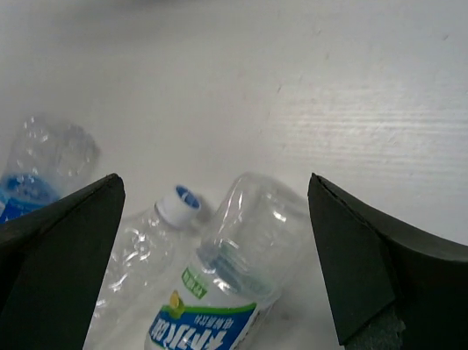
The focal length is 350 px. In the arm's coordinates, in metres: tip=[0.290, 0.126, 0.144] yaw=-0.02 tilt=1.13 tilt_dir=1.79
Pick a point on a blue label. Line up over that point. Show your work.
Blue label: at (198, 328)
Spot straight below the gripper: (299, 194)
Error right in the image ≈ -0.053 m
Error up in the image ≈ -0.088 m
Image right, in the arm's axes = (cos(yaw), sin(yaw)) = (cos(-0.02), sin(-0.02)) = (1.000, -0.020)
Image up, in the arm's axes = (-sin(yaw), cos(yaw)) = (0.020, 1.000)
Move = error right × image right + error up × image up = -0.053 × (1.000, -0.020) + (-0.088) × (0.020, 1.000) = (-0.055, -0.087) m
Goal = tip + move = (0.290, 0.126) + (-0.055, -0.087) = (0.235, 0.039) m
Distance to move = √((-0.055)² + (-0.087)²) = 0.103 m
Already lined up (within 0.02 m)? 0.103 ≥ 0.02, so no
